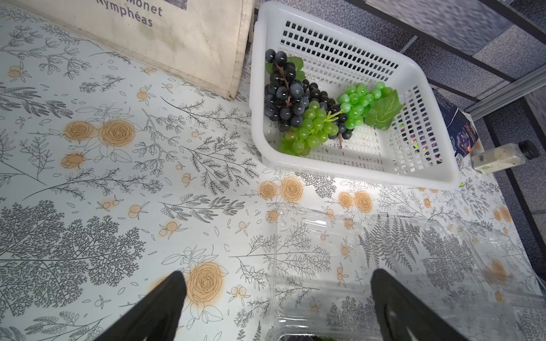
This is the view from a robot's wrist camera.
Pushing the green leaf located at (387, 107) from its left side in the image, would it travel toward the edge or the middle of the photo?
[1] the middle
[2] the edge
=> 2
Shifting the gripper to the camera's right: is that moving closer to the green leaf?
[1] yes
[2] no
=> 1
